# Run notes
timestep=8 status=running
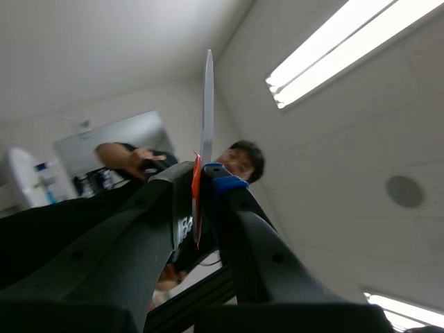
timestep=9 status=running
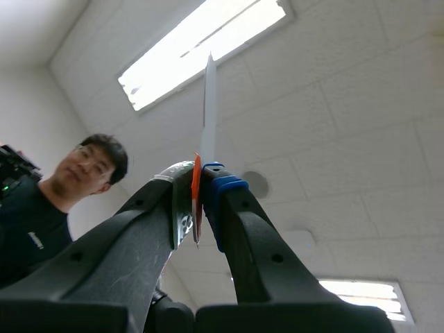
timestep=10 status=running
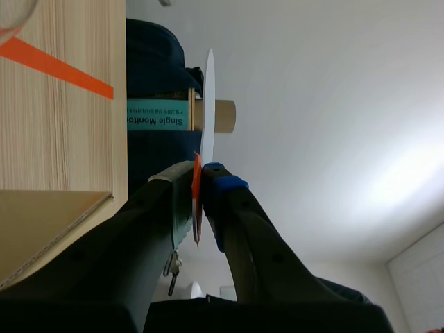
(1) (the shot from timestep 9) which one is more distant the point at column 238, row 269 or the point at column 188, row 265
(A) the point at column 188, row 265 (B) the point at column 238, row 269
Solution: A
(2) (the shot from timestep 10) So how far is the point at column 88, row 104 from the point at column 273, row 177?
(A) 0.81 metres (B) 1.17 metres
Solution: B
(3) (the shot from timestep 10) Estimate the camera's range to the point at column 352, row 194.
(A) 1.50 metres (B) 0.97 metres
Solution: A
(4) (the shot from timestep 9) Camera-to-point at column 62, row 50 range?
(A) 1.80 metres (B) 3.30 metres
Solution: A
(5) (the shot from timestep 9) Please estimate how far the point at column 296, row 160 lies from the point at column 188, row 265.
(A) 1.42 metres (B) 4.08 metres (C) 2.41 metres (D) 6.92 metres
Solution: A
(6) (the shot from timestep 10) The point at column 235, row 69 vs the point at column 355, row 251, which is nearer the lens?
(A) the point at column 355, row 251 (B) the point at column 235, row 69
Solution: B
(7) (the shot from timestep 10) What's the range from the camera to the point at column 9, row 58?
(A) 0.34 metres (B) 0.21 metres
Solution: B
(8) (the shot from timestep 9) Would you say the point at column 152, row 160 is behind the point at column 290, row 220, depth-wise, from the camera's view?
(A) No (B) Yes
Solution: B
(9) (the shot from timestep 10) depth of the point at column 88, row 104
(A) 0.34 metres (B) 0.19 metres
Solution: A
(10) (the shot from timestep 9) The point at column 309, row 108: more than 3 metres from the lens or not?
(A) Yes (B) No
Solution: B
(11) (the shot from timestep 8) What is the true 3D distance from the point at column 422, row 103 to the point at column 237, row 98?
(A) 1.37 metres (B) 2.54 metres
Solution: A
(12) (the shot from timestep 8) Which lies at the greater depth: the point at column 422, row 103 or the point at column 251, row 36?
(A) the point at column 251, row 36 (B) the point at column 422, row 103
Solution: A
